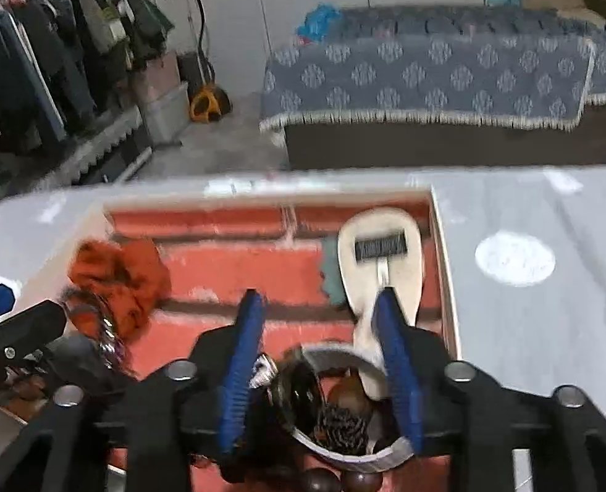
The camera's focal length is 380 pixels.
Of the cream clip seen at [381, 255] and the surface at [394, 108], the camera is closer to the cream clip seen at [381, 255].
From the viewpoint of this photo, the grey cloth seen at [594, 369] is 0.16 metres away.
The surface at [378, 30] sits 2.16 metres from the camera.
